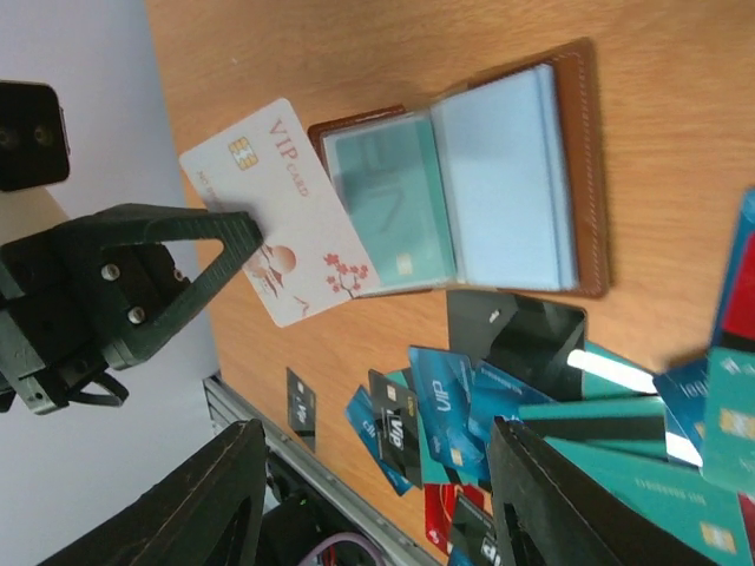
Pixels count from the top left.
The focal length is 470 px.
Question: If someone said the red card at (441, 495) is nearer the camera than the white card at (261, 168), would they be right or wrong?
A) right
B) wrong
Answer: B)

Question: In a left-right flipped copy of this picture, which side would the white card at (261, 168) be on relative to the red card at (441, 495), right or left?
A) left
B) right
Answer: B)

Question: Turn the picture a quarter turn counterclockwise: would the white card at (261, 168) be below or above the red card at (441, 495)?
A) above
B) below
Answer: B)

Question: Does the part of the card holder at (572, 59) fall inside the left half of the frame?
A) yes
B) no
Answer: B)

Question: After exchanging the positions of the red card at (441, 495) and the white card at (261, 168), would the camera see the white card at (261, 168) as the nearer of the two?
A) no
B) yes
Answer: A)

